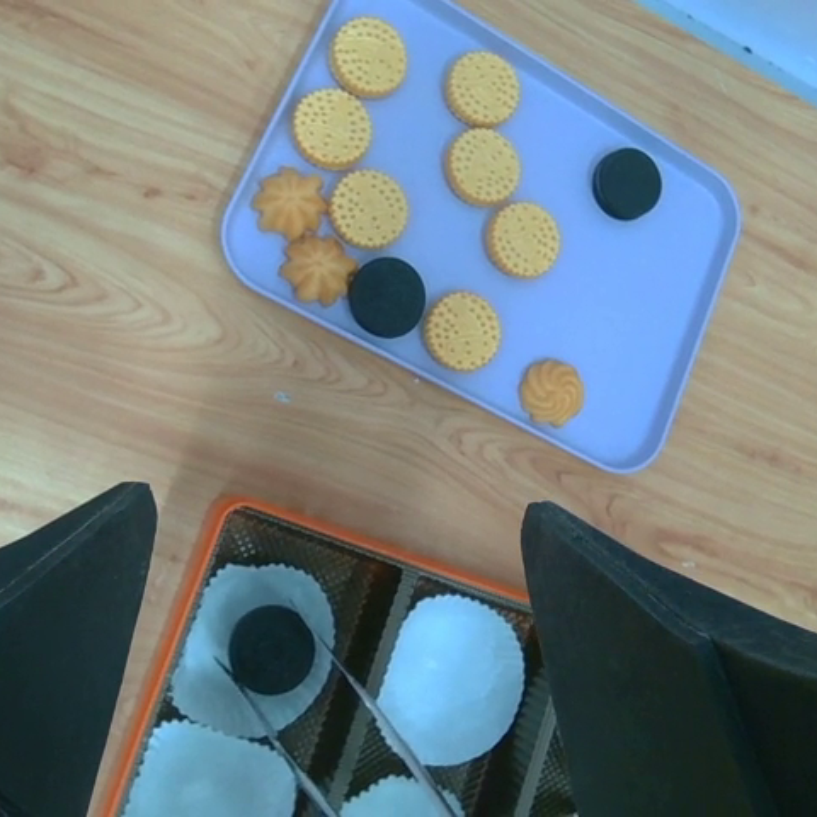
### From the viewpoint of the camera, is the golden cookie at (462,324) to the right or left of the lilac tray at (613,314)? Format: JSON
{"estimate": "left"}

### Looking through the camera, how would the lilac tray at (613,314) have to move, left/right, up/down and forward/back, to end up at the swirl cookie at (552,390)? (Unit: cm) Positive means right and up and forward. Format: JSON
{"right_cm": -5, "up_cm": -5, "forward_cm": -2}

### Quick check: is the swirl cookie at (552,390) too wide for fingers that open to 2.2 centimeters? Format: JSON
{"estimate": true}

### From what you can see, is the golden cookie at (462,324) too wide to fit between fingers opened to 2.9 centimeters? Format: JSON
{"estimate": true}

